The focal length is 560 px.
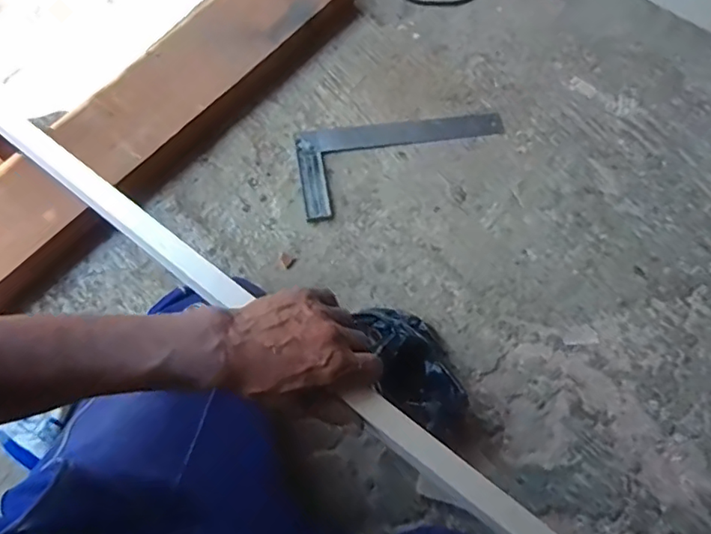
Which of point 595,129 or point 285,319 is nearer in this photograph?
point 285,319

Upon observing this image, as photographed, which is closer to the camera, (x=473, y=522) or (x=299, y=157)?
(x=473, y=522)

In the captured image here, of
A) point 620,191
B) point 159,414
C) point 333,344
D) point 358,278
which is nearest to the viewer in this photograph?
point 333,344

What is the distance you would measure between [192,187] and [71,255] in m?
0.208

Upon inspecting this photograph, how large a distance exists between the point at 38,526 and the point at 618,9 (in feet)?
3.881

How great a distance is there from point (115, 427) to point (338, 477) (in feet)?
1.066

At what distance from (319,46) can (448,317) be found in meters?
0.513

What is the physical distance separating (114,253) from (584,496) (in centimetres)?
73.3

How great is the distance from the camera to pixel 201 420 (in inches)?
22.75

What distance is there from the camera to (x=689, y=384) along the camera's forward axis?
852mm

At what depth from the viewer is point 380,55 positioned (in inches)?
38.01

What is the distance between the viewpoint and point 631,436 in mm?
828

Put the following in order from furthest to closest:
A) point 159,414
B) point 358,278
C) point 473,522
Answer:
1. point 358,278
2. point 473,522
3. point 159,414

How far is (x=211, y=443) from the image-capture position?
22.35 inches

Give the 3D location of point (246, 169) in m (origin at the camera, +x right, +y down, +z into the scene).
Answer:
(-0.178, -0.159, 0.878)

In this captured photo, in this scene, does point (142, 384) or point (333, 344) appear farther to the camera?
point (333, 344)

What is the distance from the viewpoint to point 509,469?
0.801m

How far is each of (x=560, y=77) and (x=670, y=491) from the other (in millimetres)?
655

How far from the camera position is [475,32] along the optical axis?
1.016 meters

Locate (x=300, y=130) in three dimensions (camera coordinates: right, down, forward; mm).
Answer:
(-94, -230, 909)

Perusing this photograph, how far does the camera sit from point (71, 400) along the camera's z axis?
0.389 m

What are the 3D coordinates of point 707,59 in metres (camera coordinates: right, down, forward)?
(0.616, -0.369, 1.030)

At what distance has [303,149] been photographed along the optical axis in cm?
89.6
